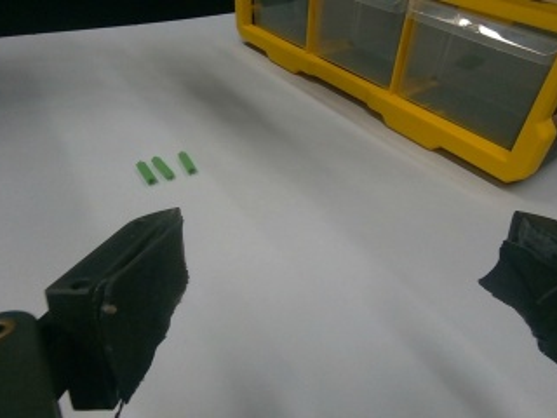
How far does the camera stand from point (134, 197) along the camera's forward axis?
0.260 m

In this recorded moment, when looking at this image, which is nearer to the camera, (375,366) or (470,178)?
(375,366)

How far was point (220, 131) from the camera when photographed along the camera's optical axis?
1.075ft

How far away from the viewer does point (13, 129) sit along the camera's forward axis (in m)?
0.323

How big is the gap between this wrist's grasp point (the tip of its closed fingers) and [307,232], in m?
0.126

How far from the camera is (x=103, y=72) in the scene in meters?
0.413

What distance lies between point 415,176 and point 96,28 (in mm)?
488

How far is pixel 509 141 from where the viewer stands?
26.3 centimetres

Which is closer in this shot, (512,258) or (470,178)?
(512,258)

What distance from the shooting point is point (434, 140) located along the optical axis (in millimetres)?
303

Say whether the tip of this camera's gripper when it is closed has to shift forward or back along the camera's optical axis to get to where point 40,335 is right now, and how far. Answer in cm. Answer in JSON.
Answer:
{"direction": "back", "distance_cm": 5.0}

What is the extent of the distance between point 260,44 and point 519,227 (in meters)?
0.440

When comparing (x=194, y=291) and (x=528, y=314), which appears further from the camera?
(x=194, y=291)

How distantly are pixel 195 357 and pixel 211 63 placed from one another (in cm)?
35.8

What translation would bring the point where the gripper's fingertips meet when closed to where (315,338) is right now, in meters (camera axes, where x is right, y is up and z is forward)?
(0.002, -0.055, 0.071)

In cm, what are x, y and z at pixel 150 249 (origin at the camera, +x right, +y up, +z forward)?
(-2.5, -0.8, 7.6)

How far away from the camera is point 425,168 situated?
0.293 m

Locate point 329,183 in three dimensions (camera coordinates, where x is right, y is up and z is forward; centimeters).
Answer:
(3.8, 1.9, 27.6)

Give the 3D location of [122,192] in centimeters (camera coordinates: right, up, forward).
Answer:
(-10.6, 1.1, 26.4)

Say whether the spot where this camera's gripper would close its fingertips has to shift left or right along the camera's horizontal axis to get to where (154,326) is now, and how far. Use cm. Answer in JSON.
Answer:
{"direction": "left", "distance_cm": 4.1}

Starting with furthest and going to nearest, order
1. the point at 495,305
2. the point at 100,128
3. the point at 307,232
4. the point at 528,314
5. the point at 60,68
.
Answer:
1. the point at 60,68
2. the point at 100,128
3. the point at 307,232
4. the point at 495,305
5. the point at 528,314

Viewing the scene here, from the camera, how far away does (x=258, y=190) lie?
0.881 feet

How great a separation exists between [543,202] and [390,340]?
174 millimetres

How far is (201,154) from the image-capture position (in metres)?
0.301

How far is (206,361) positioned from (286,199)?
122mm

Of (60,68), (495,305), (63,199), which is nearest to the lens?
(495,305)

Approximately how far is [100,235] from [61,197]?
51 millimetres
